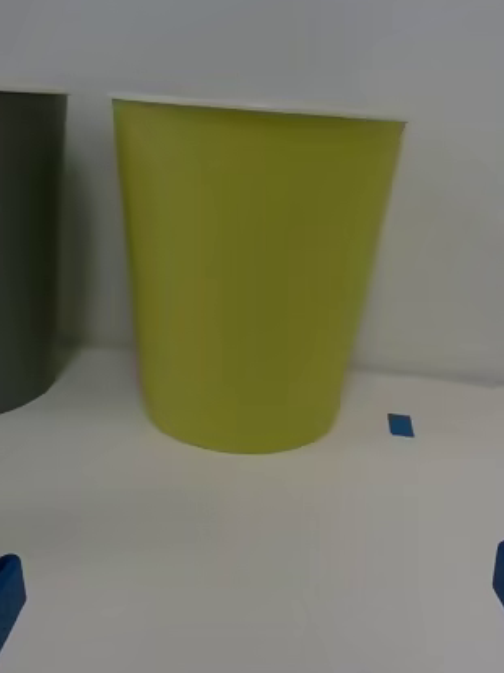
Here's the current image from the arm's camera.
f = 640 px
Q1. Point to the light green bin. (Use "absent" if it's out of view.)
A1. (253,278)

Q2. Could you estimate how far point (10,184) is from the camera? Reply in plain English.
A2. In this image, the depth of point (10,184) is roughly 16.9 inches.

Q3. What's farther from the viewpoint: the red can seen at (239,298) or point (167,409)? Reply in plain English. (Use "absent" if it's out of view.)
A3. absent

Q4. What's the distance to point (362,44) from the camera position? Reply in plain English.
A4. Along the camera's viewing axis, point (362,44) is 20.0 inches out.

